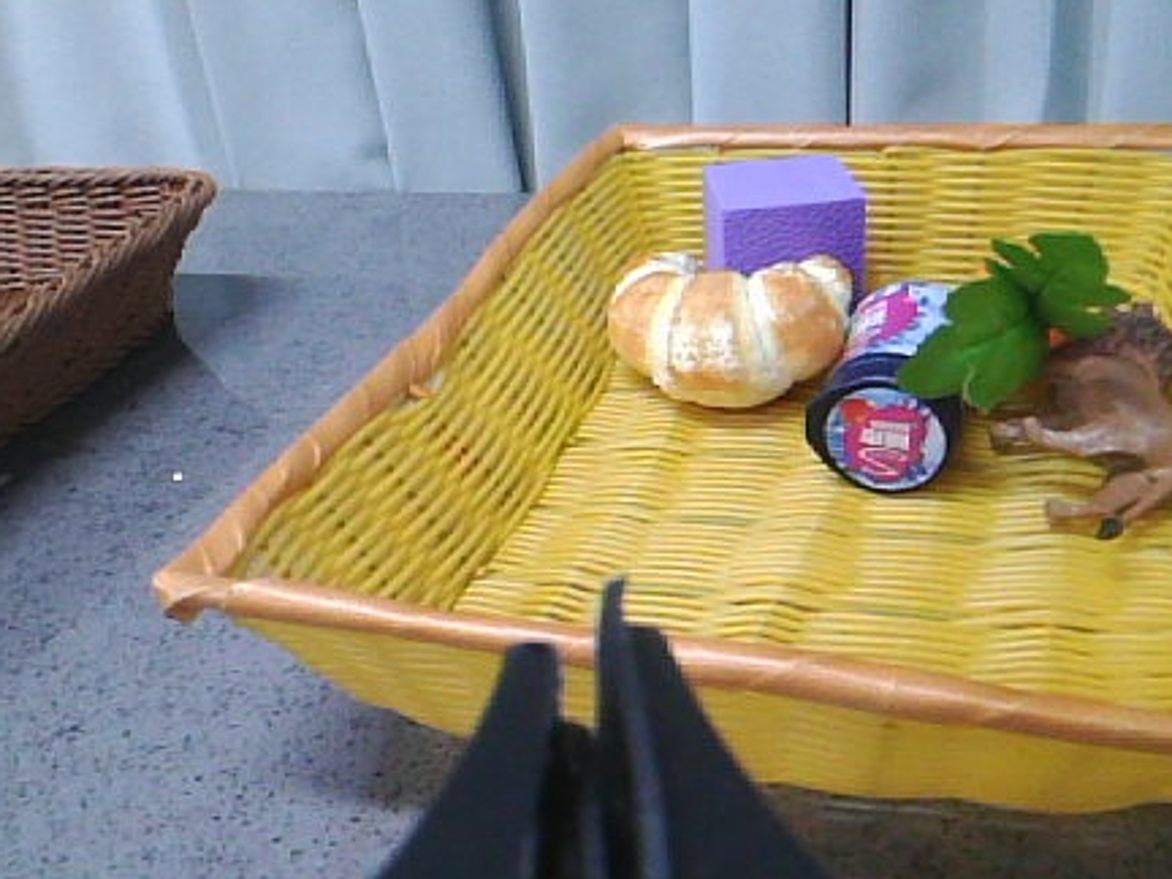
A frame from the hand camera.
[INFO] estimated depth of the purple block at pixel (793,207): 53 cm
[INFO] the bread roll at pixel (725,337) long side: 9 cm
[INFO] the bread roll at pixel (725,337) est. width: 5 cm
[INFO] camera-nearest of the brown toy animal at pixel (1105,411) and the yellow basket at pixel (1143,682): the yellow basket
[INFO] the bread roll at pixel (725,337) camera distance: 50 cm
